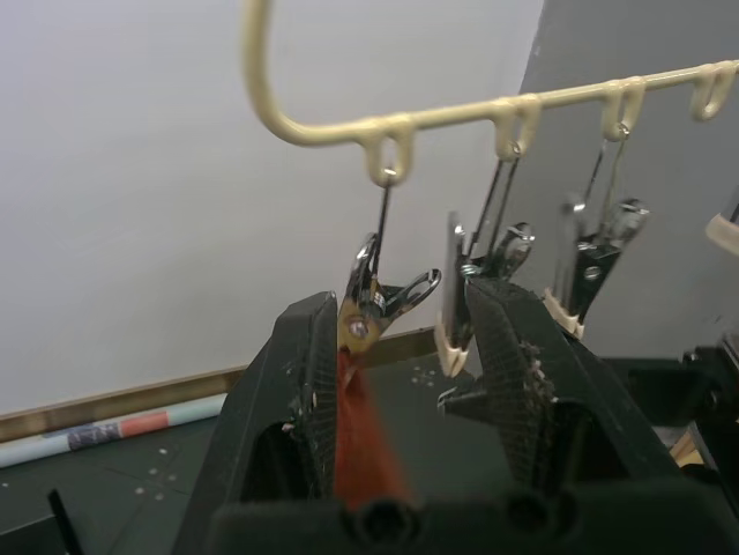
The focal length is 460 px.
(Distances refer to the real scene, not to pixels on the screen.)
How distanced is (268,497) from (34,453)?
3.469 ft

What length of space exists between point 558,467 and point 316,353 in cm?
4.2

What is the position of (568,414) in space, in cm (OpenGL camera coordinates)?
(2.8, -2.0, -6.6)

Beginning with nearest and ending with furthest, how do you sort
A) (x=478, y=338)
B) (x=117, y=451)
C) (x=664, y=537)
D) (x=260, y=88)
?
(x=664, y=537)
(x=478, y=338)
(x=260, y=88)
(x=117, y=451)

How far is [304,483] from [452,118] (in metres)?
0.163

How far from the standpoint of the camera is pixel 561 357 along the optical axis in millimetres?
72

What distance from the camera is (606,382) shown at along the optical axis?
0.228 ft

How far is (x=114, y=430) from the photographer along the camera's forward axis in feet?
2.982

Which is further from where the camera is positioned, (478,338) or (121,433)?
(121,433)

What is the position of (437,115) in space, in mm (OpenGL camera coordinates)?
(26, 66, -184)

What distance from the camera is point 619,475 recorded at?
0.205ft

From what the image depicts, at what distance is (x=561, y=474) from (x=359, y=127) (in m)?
0.131

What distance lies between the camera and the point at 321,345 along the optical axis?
0.267 feet

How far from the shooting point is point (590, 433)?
0.214 feet

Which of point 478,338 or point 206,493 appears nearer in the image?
point 206,493

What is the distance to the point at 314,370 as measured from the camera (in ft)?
0.244

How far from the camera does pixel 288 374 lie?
7.3 cm

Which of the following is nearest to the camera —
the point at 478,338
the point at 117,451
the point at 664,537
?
the point at 664,537

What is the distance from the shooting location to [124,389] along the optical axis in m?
0.930

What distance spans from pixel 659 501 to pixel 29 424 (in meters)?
1.115

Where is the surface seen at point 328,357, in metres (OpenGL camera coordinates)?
(-0.008, -0.015, -0.084)

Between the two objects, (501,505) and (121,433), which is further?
(121,433)

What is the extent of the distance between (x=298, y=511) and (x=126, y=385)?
3.363ft
